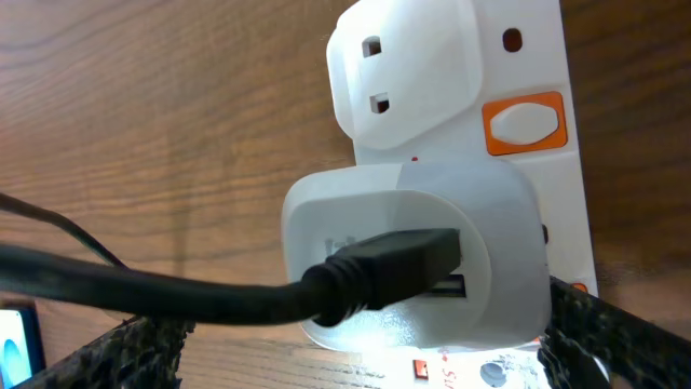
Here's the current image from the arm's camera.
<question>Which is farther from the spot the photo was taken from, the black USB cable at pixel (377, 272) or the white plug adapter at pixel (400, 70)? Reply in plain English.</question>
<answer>The more distant is the white plug adapter.</answer>
